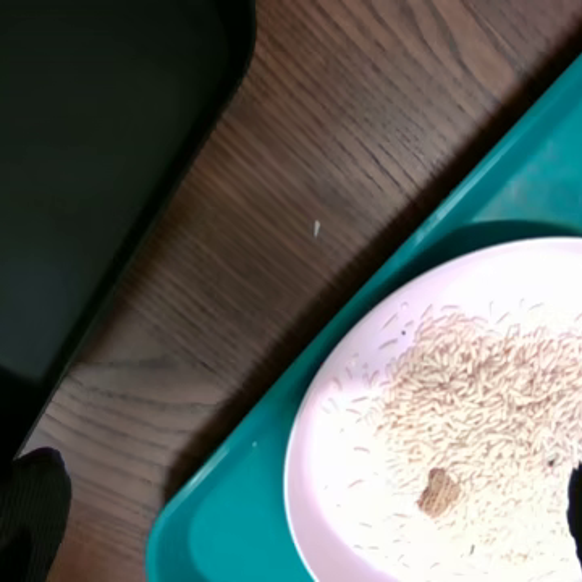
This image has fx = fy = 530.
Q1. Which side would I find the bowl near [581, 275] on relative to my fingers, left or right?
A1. right

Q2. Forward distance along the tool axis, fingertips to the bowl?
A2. approx. 0.102 meters

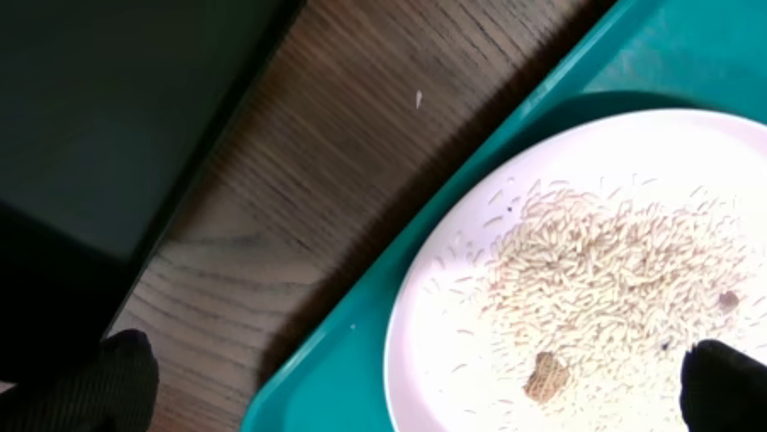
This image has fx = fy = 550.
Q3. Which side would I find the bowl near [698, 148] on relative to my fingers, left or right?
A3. right

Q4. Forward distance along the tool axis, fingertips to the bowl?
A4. approx. 0.106 meters

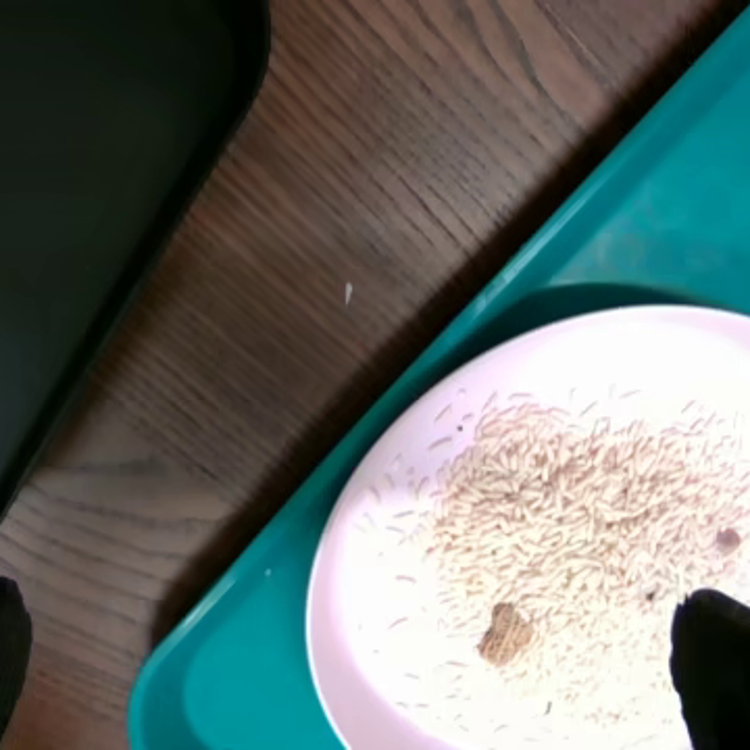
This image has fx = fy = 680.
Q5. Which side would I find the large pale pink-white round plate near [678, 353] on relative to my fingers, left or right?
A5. right

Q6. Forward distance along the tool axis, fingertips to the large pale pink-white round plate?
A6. approx. 0.102 meters

